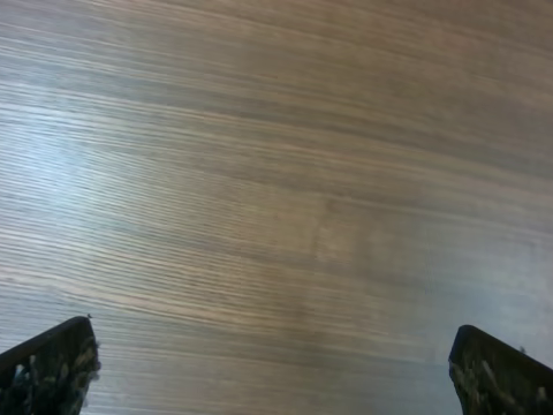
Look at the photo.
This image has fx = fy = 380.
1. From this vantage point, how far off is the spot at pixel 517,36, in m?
0.285 metres.
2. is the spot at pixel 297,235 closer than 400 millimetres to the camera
Yes.
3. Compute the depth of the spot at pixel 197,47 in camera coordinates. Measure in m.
0.252 metres.
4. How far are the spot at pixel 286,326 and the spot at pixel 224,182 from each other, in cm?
10.8 centimetres.
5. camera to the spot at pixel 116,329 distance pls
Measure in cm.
24.3 centimetres.
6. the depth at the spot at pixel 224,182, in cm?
25.3 centimetres.
